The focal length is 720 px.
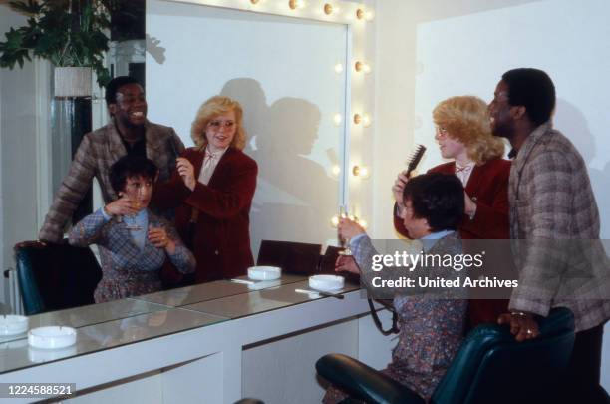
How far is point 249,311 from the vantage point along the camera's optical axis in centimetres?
207

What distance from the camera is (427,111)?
3510 mm

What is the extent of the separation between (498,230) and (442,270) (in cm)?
60

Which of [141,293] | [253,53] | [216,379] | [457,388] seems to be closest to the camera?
[457,388]

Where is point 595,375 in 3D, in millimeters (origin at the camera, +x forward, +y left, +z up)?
(2330, -939, -560)

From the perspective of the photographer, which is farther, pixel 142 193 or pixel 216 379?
pixel 142 193

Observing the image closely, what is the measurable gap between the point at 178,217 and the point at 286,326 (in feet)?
1.95

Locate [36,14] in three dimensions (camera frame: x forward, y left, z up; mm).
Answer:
(2117, 789, 550)

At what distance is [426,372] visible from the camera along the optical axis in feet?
6.40

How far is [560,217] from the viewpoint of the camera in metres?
2.06

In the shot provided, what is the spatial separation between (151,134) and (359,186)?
1.38 metres

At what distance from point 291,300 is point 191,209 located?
0.54m

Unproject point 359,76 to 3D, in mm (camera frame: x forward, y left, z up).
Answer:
(3451, -260, 601)

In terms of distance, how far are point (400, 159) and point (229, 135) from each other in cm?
124

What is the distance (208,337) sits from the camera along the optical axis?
6.27 ft

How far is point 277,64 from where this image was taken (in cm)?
289

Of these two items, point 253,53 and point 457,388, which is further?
point 253,53

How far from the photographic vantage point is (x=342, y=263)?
7.91ft

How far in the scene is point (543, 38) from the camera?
3059mm

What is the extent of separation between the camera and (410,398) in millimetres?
1615

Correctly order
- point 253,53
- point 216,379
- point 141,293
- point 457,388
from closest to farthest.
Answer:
point 457,388
point 216,379
point 141,293
point 253,53

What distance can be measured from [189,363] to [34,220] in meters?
0.63

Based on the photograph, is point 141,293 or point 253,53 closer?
point 141,293
